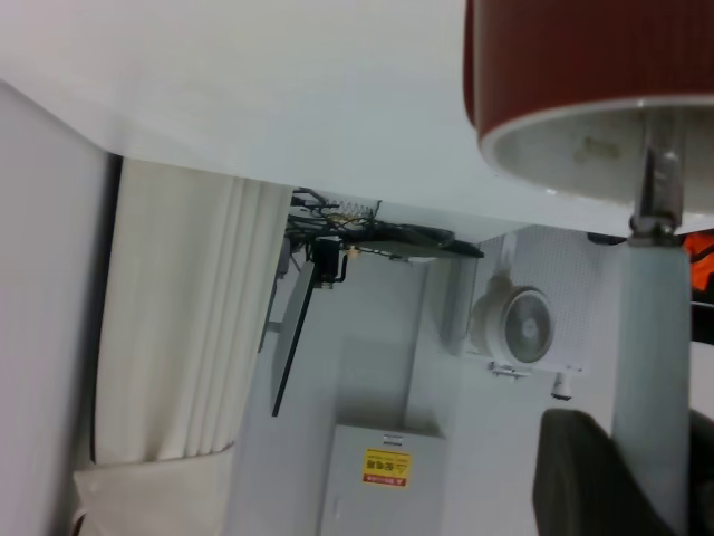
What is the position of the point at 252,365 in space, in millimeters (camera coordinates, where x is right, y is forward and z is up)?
(-123, 847, -114)

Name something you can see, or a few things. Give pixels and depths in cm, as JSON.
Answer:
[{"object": "cup", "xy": [580, 67], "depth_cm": 9.3}, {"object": "pale spoon handle", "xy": [654, 357], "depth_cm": 9.6}]

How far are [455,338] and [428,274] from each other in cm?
35.8

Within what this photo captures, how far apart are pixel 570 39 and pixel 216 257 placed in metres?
0.701

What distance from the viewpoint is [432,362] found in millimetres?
3457

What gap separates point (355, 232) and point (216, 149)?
52.78 inches

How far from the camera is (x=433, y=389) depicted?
346.8 centimetres

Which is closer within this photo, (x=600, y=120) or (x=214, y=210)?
(x=600, y=120)

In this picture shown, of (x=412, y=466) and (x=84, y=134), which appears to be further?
(x=412, y=466)

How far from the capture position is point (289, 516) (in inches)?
137.87

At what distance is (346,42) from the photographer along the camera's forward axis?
1.094ft

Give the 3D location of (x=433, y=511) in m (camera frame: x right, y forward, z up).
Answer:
(0.421, 3.494, -1.216)

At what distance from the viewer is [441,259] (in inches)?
135.18

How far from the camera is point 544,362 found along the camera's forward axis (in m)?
2.770

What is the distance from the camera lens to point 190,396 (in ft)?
2.575

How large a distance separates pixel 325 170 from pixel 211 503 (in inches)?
17.65

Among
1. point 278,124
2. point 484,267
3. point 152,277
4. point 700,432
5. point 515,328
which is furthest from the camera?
point 484,267

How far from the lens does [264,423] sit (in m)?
3.474
